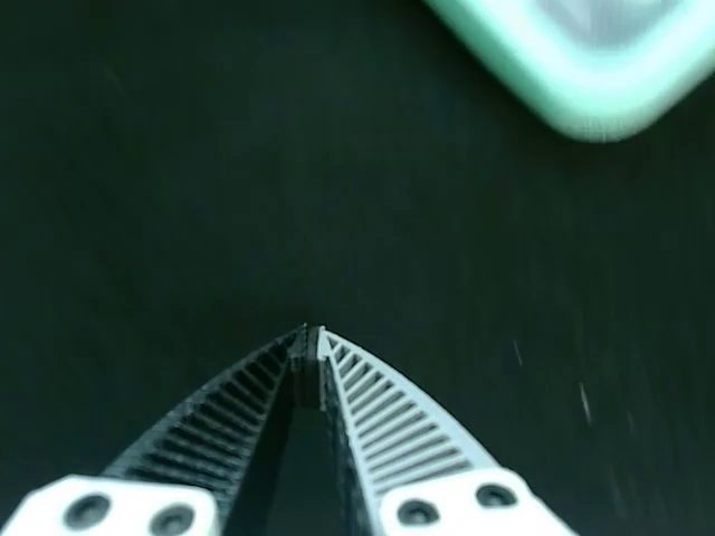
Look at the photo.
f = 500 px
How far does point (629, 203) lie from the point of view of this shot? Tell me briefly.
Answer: Estimated at 0.144 m.
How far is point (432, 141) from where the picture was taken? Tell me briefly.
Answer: Approximately 0.158 m.
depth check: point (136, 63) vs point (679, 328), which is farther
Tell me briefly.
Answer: Point (136, 63) is deeper.
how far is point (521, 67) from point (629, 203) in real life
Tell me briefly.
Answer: 0.051 m
